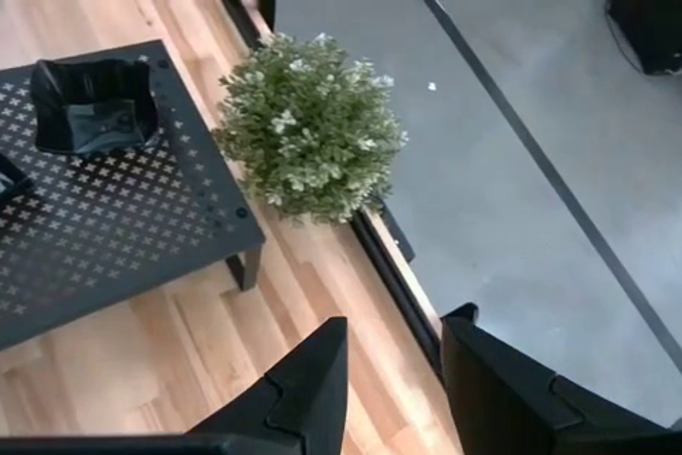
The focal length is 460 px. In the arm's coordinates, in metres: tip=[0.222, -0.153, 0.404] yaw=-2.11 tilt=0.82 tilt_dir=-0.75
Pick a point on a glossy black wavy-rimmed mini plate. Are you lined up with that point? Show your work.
Glossy black wavy-rimmed mini plate: pixel (95, 107)
Where the gripper would land if it went straight down: (291, 426)
Error right in the picture ≈ -0.186 m
Error up in the picture ≈ 0.251 m
Picture right, in the arm's axes = (cos(yaw), sin(yaw)) = (cos(-2.11), sin(-2.11)) = (-0.513, -0.858)
Picture up, in the arm's axes = (-sin(yaw), cos(yaw)) = (0.858, -0.513)
Move = error right × picture right + error up × picture up = -0.186 × (-0.513, -0.858) + 0.251 × (0.858, -0.513) = (0.311, 0.031) m
New position = tip + move = (0.222, -0.153) + (0.311, 0.031) = (0.533, -0.122) m
Distance to move = √(0.311² + 0.031²) = 0.313 m
Lined up (within 0.02 m)? 0.313 ≥ 0.02, so no
